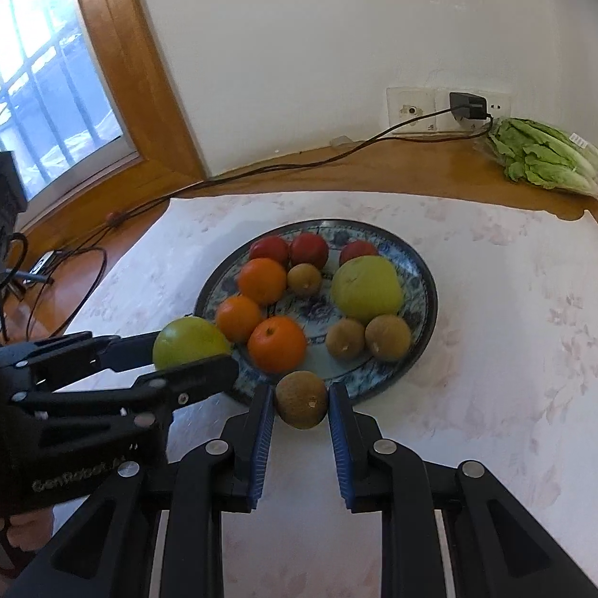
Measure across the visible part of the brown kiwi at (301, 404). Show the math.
Real size: about 2.4 cm
Edges: (301, 370), (301, 429)
Apparent size = 429 - 370 = 59 px
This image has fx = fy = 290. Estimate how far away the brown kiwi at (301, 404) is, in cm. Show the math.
Depth = focal length * real size / apparent size = 290 * 2.4 / 59 = 11.8 cm
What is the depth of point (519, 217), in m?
0.238
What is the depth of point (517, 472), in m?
0.114
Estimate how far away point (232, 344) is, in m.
0.205
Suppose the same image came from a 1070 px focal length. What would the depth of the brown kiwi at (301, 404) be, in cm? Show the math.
Depth = focal length * real size / apparent size = 1070 * 2.4 / 59 = 43.5 cm
